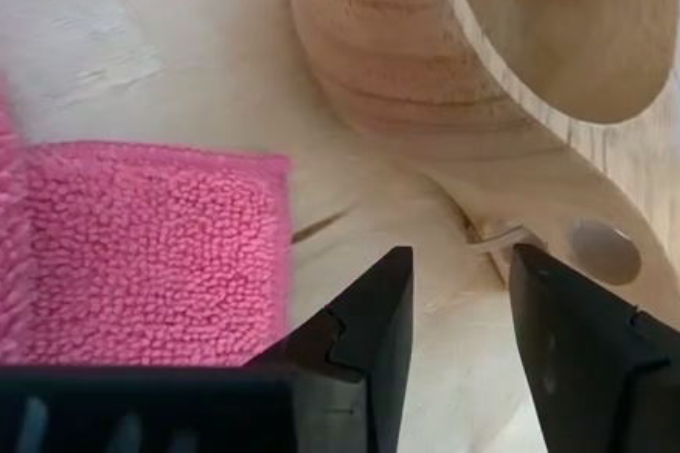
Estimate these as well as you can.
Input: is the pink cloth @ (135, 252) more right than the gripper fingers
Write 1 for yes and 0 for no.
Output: 0
